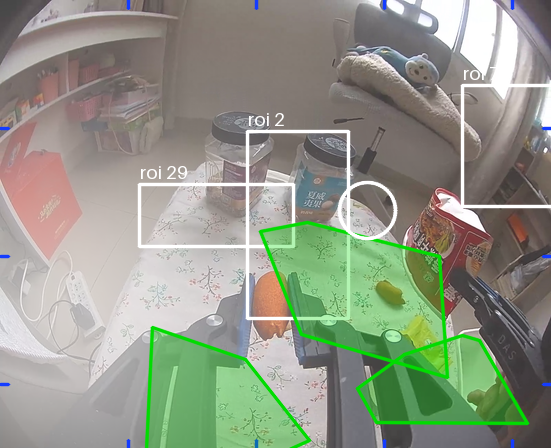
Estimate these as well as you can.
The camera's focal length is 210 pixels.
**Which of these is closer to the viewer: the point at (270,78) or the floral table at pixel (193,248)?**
Between the point at (270,78) and the floral table at pixel (193,248), the one more in the foreground is the floral table at pixel (193,248).

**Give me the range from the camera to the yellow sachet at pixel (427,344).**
The z-distance from the camera to the yellow sachet at pixel (427,344) is 10.2 in.

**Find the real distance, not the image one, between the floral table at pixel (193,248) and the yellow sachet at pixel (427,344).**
As the crow flies, the floral table at pixel (193,248) to the yellow sachet at pixel (427,344) is 17.6 in.

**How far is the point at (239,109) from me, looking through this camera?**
The point at (239,109) appears at a camera distance of 42.4 in.

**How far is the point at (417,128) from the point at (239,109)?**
The vector from the point at (417,128) to the point at (239,109) has a length of 37.4 in.

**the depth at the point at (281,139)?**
The camera sees the point at (281,139) at a depth of 46.9 in.

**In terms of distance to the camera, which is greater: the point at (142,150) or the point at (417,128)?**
Of the point at (142,150) and the point at (417,128), the more remote from the camera is the point at (142,150).

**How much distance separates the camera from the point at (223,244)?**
The estimated depth of the point at (223,244) from the camera is 13.7 in.

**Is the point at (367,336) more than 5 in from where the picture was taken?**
nope

